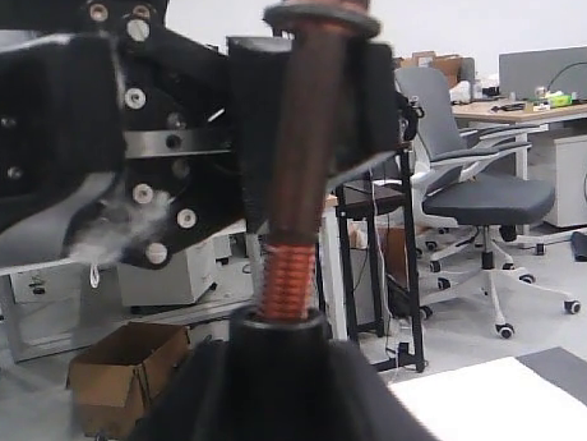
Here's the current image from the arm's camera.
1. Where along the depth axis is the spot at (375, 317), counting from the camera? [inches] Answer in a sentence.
The z-distance from the camera to the spot at (375, 317) is 101.5 in.
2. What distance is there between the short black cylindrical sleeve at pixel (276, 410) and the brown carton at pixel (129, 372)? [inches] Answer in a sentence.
The straight-line distance between the short black cylindrical sleeve at pixel (276, 410) and the brown carton at pixel (129, 372) is 76.8 in.
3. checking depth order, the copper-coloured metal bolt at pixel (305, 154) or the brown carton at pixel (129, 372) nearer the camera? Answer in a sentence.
Depth-wise, of the copper-coloured metal bolt at pixel (305, 154) and the brown carton at pixel (129, 372), the nearer is the copper-coloured metal bolt.
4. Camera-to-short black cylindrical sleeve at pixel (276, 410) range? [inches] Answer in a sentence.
The camera is separated from the short black cylindrical sleeve at pixel (276, 410) by 4.1 in.
